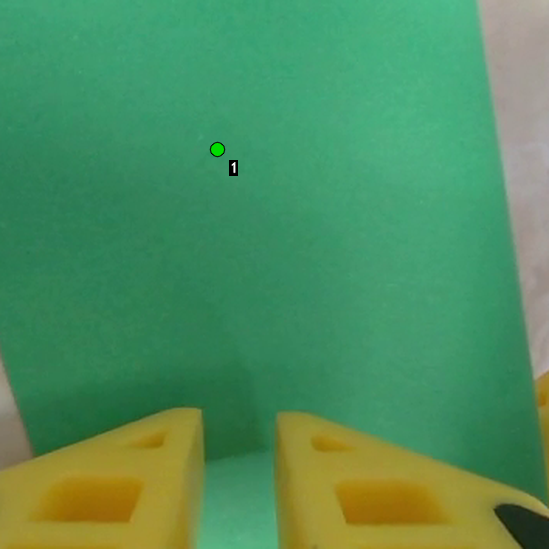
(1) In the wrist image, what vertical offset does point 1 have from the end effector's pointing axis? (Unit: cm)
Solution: up by 4.2
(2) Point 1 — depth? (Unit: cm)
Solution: 8.9
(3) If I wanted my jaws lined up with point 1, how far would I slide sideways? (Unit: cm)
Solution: left by 0.4
